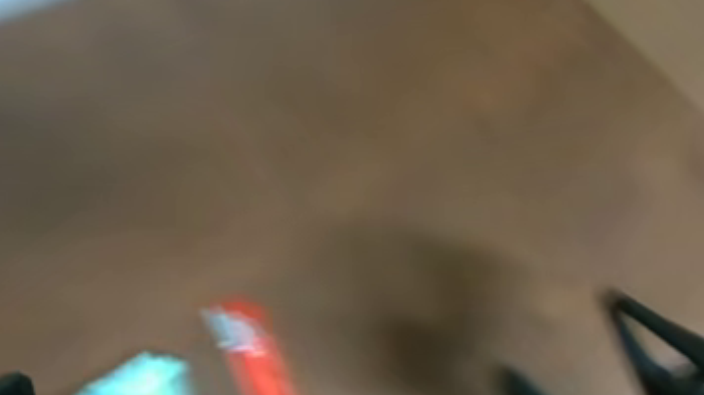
The distance between the lens and point 216,358 is 0.50 metres.
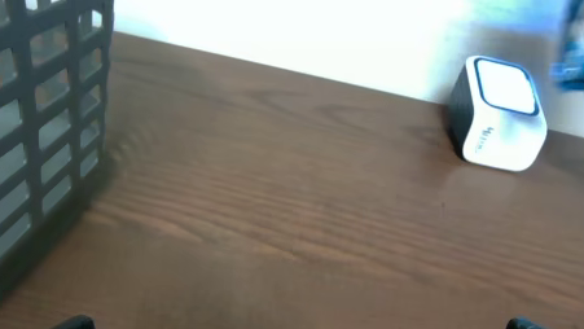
The distance between the lens and point 75,183 is 0.27 metres.
